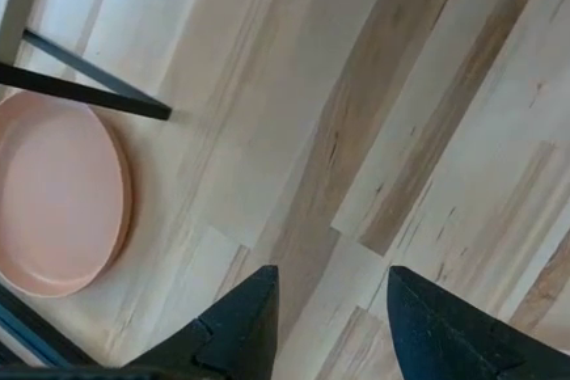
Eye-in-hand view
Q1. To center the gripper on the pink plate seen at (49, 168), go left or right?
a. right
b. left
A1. b. left

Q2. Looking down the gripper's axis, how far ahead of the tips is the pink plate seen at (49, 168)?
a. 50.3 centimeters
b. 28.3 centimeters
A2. b. 28.3 centimeters

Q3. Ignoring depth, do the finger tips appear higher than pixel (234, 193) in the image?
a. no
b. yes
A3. a. no

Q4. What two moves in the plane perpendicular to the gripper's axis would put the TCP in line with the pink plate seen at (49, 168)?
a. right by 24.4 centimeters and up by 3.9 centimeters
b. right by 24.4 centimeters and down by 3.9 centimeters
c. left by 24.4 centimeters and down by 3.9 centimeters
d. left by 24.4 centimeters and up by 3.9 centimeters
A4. c. left by 24.4 centimeters and down by 3.9 centimeters

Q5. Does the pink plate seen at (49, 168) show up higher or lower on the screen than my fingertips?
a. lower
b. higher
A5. b. higher

